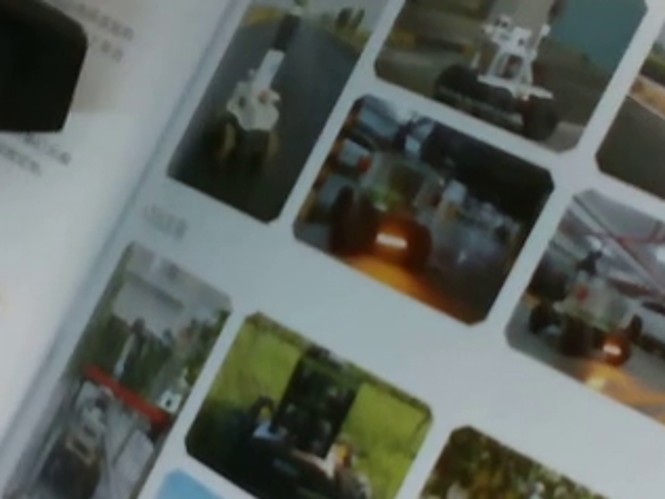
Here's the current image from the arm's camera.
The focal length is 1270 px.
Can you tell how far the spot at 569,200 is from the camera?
20.9 centimeters.
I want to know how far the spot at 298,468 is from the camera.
21.6 centimeters.
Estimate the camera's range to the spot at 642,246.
20.4 centimeters.
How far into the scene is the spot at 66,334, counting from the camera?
27.0 centimeters.
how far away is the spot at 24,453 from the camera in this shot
26.5 centimeters.
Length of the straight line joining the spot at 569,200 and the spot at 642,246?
1.4 centimeters.
